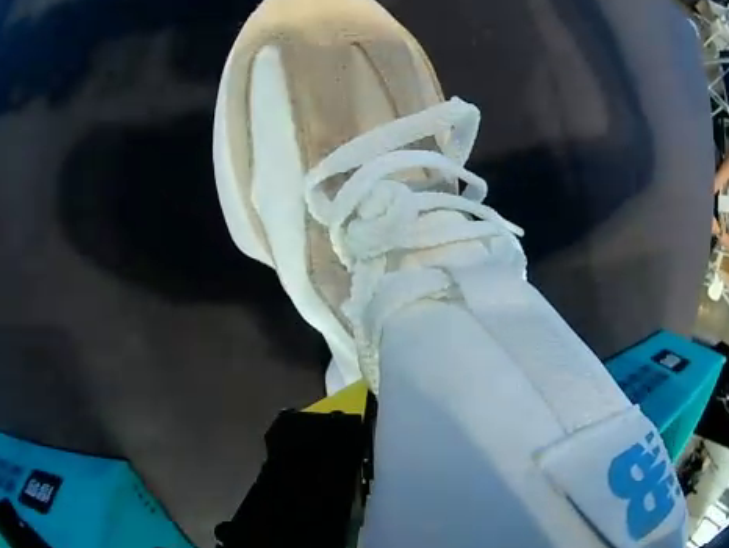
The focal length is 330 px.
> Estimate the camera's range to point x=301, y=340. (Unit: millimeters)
238 mm
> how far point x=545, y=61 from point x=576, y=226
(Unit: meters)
0.165 m
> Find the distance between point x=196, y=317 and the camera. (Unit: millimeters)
216 mm
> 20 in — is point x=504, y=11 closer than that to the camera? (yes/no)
yes
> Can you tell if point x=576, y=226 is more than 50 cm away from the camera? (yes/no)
no
